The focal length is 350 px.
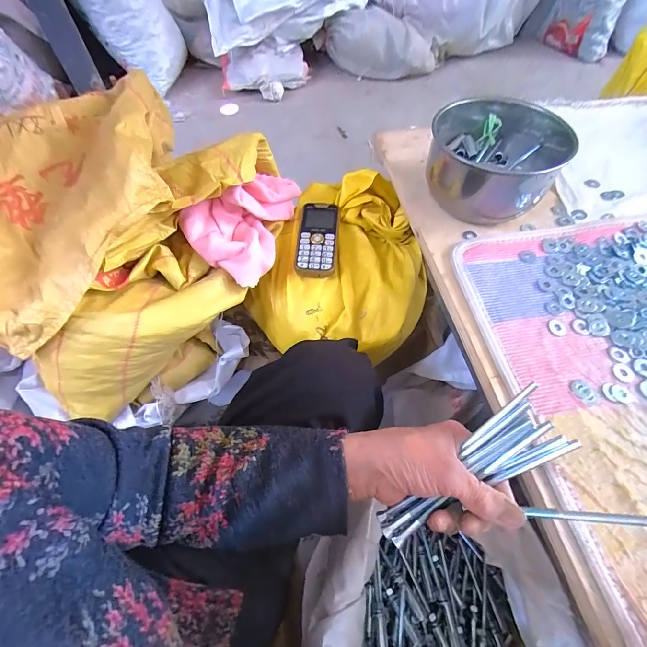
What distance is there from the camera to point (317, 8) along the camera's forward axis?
183.8cm

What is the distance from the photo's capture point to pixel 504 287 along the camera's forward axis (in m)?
0.402

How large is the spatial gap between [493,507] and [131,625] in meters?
0.254

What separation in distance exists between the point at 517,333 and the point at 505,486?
16.3 cm

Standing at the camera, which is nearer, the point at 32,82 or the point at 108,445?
the point at 108,445

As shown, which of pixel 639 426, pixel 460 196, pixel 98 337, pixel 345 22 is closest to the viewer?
pixel 639 426

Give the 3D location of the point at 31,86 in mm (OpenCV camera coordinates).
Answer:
(-1096, -890, 1311)

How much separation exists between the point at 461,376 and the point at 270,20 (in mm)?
2103

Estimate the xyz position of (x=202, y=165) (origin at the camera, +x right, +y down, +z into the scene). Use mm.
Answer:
(-158, -208, 459)

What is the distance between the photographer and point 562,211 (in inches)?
18.99

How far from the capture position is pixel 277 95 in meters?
1.762

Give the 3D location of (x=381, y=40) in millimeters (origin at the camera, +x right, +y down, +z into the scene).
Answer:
(324, -1573, 1940)

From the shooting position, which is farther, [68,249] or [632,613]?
[68,249]

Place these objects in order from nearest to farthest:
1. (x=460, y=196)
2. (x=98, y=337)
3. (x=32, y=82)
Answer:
1. (x=98, y=337)
2. (x=460, y=196)
3. (x=32, y=82)

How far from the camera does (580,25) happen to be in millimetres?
1858

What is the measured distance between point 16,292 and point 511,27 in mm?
2714

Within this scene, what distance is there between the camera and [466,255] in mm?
425

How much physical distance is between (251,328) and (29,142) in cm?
39.2

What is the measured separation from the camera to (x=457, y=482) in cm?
25.6

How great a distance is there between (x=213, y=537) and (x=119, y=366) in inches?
10.08

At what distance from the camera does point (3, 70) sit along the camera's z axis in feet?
4.050

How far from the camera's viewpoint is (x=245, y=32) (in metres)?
1.657

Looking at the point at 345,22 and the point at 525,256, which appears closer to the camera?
the point at 525,256
